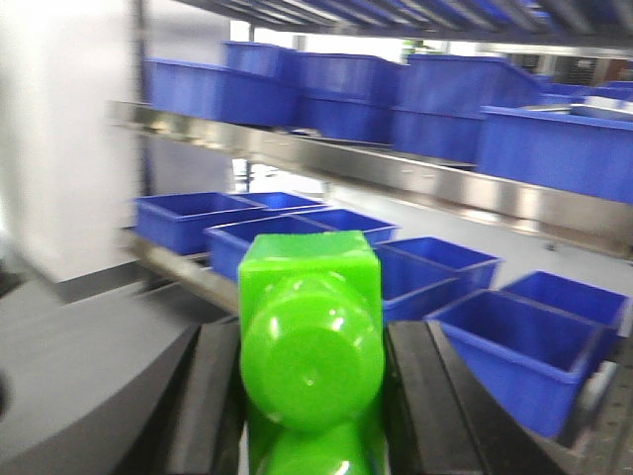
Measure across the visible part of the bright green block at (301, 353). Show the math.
Actual size: about 2.8 cm
Endpoints: (240, 354), (384, 352)
Apparent size = sqrt((384 - 240)^2 + (354 - 352)^2) = 144 px
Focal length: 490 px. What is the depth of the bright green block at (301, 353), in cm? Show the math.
Depth = focal length * actual size / apparent size = 490 * 2.8 / 144 = 9.5 cm
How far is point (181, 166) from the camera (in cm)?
233.4
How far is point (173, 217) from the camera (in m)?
1.84
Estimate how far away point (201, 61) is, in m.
2.25
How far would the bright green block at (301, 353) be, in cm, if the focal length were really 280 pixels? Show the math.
Depth = focal length * actual size / apparent size = 280 * 2.8 / 144 = 5.4 cm
